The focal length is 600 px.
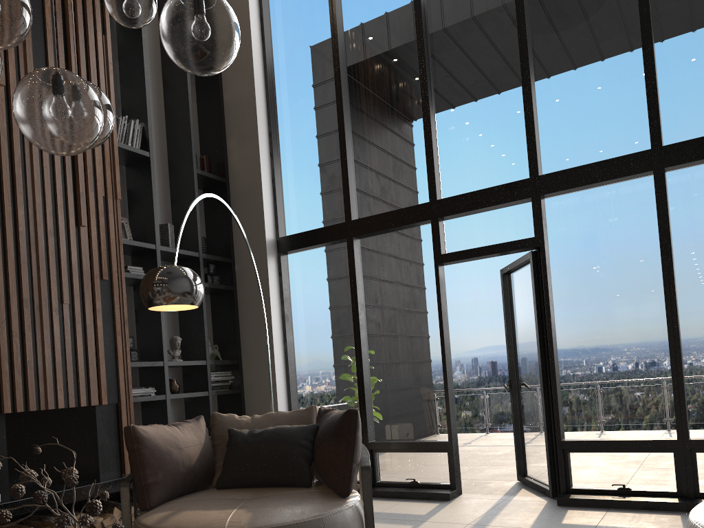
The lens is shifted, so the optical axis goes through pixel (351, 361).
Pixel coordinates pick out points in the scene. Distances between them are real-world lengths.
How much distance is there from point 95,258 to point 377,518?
9.47 feet

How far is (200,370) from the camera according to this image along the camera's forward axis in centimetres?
571

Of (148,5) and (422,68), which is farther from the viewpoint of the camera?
(422,68)

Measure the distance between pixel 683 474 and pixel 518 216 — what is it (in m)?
2.27

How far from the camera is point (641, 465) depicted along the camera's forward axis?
4387mm

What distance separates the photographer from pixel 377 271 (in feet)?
18.2

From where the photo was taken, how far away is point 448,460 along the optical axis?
5.14 metres

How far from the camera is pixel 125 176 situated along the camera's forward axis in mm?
5454

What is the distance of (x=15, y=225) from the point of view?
4.07 m

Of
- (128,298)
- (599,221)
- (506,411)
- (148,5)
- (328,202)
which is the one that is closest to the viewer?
(148,5)

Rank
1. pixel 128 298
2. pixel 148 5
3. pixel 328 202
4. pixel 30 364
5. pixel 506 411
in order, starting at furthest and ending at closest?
pixel 506 411 > pixel 328 202 > pixel 128 298 > pixel 30 364 > pixel 148 5

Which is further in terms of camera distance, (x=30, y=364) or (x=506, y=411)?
(x=506, y=411)

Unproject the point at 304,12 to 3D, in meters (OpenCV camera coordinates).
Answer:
(-0.46, -3.44, 5.93)

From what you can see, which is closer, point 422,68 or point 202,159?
point 422,68

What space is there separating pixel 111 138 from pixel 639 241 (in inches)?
162

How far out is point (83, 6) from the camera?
4656mm

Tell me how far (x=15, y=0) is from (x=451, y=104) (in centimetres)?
393

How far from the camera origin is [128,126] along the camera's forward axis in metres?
5.19

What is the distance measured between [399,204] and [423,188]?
262 millimetres

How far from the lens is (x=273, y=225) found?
19.7 ft

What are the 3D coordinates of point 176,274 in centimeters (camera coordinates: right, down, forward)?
(-87, -43, 298)

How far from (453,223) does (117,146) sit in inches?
111

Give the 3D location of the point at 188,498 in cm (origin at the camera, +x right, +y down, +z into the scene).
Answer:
(-100, 83, 366)
